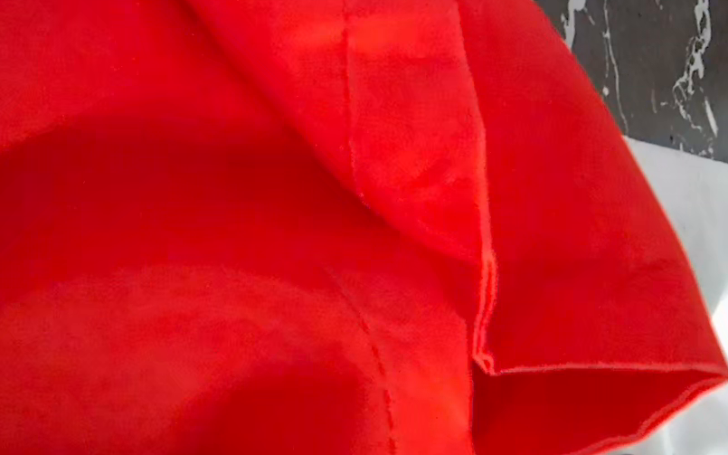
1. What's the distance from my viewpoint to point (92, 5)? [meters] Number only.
0.098
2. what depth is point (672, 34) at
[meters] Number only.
0.257
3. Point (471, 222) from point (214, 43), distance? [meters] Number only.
0.051
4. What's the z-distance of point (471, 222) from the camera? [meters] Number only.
0.102
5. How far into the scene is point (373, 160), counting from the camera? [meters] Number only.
0.101
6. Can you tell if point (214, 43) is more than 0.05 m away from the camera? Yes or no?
Yes
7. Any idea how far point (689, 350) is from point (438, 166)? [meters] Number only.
0.060
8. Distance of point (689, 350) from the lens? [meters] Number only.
0.112
